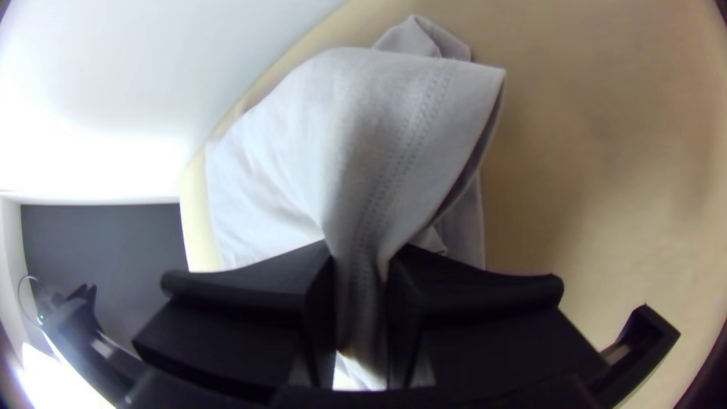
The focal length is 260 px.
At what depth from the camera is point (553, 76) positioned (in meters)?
0.082

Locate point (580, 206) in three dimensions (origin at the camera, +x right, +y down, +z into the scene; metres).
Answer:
(0.087, 0.013, 0.076)

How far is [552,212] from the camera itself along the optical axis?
8.4cm

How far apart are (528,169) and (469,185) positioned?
27 mm

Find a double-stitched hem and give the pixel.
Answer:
[385, 167]

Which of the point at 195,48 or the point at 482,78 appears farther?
the point at 195,48

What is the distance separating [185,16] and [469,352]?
10.53 inches

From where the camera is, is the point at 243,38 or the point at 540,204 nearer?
the point at 540,204

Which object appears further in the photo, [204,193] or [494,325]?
[204,193]

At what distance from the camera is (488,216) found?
0.334 feet

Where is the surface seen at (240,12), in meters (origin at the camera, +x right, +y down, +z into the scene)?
(-0.107, -0.141, 0.178)

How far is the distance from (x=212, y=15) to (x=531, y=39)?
9.28 inches

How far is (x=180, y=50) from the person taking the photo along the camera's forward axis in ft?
0.640

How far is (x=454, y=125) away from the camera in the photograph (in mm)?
88

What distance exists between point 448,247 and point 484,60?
0.283ft

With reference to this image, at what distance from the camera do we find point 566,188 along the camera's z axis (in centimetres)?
8.0

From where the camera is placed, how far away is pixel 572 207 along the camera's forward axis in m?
0.078

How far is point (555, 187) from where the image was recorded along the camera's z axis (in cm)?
8.4
